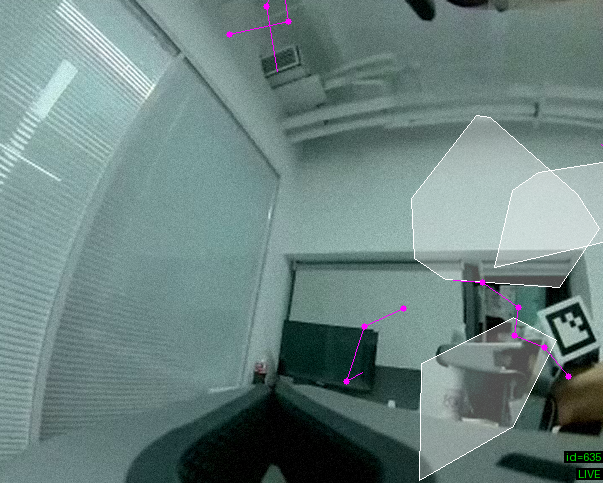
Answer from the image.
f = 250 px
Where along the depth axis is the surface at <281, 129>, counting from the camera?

2.09 metres

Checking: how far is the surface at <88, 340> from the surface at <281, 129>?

2.01 metres

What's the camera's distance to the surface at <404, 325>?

1.61 metres

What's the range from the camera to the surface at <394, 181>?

1.95 metres

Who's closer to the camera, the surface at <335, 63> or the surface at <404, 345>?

the surface at <404, 345>

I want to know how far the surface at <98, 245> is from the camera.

0.74 metres

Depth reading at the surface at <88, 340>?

0.66 metres

